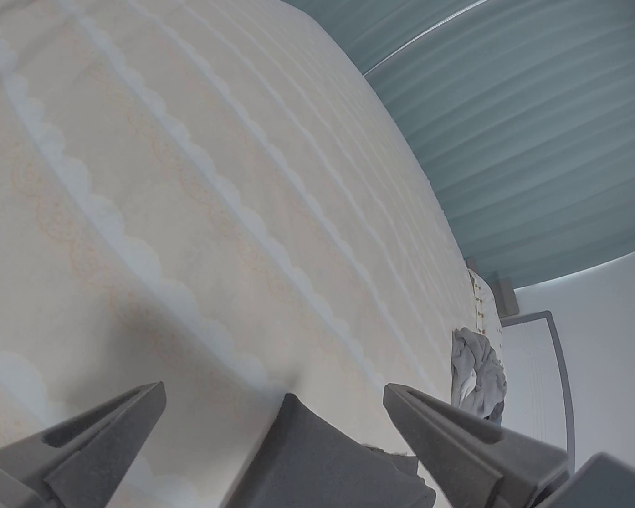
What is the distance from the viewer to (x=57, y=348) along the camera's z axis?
0.176 ft

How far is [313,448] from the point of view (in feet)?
0.407

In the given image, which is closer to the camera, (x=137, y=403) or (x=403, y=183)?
(x=137, y=403)

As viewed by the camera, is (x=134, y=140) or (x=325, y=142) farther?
(x=325, y=142)

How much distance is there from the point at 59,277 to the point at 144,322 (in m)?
0.044

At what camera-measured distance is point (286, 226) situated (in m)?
0.183

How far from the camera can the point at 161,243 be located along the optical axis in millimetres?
106

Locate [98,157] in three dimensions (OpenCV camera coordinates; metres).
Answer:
(-0.113, -0.056, 0.088)

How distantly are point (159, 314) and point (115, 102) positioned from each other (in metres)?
0.137

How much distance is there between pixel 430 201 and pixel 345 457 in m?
0.859

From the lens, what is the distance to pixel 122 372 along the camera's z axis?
72 millimetres

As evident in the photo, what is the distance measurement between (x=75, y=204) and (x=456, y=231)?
1788 millimetres

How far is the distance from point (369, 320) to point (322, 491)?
0.156 metres

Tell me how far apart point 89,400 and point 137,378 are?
0.077ft

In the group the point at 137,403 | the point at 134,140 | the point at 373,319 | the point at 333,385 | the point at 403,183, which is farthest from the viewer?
the point at 403,183

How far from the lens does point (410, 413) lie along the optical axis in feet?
0.238

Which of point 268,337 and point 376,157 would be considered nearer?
point 268,337

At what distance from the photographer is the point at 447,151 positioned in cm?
125.4

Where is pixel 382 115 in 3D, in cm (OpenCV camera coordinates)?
(23.5, -47.4, 76.1)

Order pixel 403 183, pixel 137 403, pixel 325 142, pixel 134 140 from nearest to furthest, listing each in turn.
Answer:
pixel 137 403
pixel 134 140
pixel 325 142
pixel 403 183

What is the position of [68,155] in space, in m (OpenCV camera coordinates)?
(-0.123, -0.056, 0.075)

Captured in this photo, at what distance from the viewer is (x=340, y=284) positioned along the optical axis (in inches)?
8.43

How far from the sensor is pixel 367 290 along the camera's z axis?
25.0 centimetres
